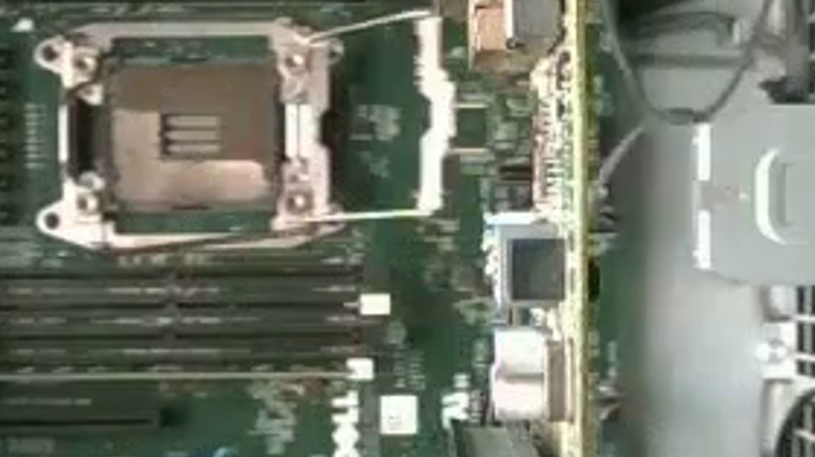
the CPU socket observed depth - 38.0 cm.
true width of the CPU socket - 8.7 cm.
